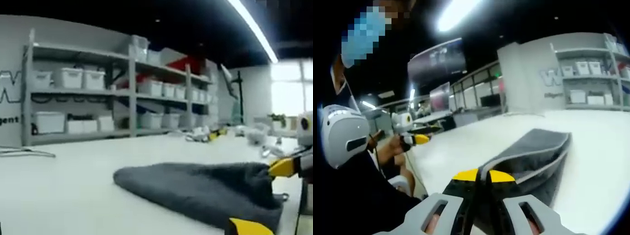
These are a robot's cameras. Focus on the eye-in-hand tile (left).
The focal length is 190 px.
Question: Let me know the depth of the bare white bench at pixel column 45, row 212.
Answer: Roughly 260 millimeters.

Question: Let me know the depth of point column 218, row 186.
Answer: Roughly 347 millimeters.

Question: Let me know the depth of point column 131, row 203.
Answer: Roughly 337 millimeters.

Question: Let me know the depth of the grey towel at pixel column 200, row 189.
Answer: Roughly 336 millimeters.

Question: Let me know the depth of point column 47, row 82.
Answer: Roughly 2118 millimeters.

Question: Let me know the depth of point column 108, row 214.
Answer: Roughly 286 millimeters.

